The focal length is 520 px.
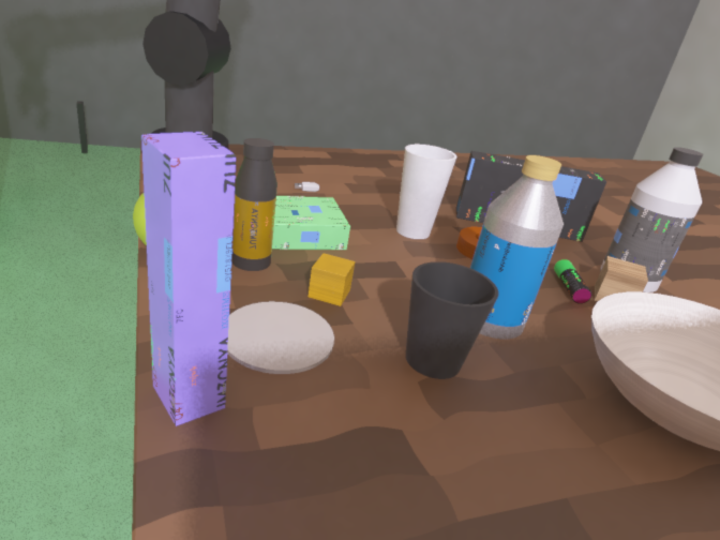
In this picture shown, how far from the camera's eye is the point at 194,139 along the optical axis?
29.8 cm

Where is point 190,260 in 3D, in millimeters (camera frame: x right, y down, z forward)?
(-100, -5, 299)

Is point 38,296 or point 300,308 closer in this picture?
point 300,308

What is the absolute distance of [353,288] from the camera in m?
0.558

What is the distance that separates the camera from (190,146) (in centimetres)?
28.6

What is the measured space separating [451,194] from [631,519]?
0.598m

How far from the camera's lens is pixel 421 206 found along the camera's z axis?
67.0 cm

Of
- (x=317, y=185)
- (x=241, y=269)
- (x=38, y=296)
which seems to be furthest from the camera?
(x=38, y=296)

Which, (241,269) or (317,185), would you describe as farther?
(317,185)

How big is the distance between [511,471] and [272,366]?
0.637 ft

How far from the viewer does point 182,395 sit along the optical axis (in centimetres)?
34.5

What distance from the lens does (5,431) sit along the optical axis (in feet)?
3.862

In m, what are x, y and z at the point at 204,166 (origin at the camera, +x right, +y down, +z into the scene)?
(-0.085, -0.056, 0.277)

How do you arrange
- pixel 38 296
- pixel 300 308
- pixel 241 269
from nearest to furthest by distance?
1. pixel 300 308
2. pixel 241 269
3. pixel 38 296

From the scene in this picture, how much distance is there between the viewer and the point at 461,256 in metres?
0.671

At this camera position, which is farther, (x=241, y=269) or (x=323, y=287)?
(x=241, y=269)

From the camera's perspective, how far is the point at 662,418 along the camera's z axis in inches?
16.00

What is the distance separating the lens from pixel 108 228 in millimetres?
2121

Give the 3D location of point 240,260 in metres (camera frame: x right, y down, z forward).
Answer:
(-0.129, -0.010, 0.551)

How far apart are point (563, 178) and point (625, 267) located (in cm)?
17.5

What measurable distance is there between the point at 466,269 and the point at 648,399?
0.544 feet

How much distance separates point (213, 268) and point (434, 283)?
218 millimetres

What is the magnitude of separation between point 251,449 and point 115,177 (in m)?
2.628
